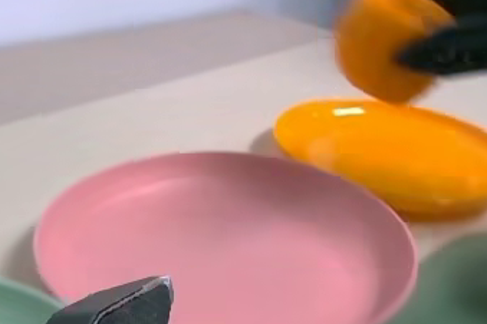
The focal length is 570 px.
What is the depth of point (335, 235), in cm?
33.7
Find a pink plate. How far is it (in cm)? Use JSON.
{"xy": [286, 263], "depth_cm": 30.8}
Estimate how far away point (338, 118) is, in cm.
49.5
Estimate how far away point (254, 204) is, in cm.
35.6
